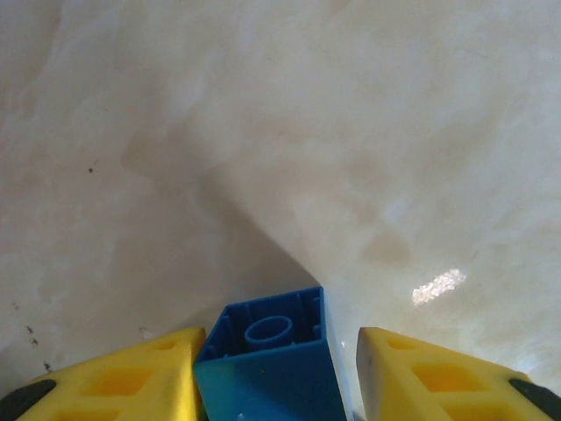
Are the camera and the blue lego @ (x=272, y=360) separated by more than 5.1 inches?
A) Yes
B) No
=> B
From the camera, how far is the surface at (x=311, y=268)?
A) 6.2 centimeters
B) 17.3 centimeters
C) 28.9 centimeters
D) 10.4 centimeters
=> D
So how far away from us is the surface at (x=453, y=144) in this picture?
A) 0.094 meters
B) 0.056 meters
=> A
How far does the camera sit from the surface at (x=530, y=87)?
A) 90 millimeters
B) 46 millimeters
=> A
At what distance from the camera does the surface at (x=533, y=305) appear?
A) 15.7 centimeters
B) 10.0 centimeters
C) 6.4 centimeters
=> B
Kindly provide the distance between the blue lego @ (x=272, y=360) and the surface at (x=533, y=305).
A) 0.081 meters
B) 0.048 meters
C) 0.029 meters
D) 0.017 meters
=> A
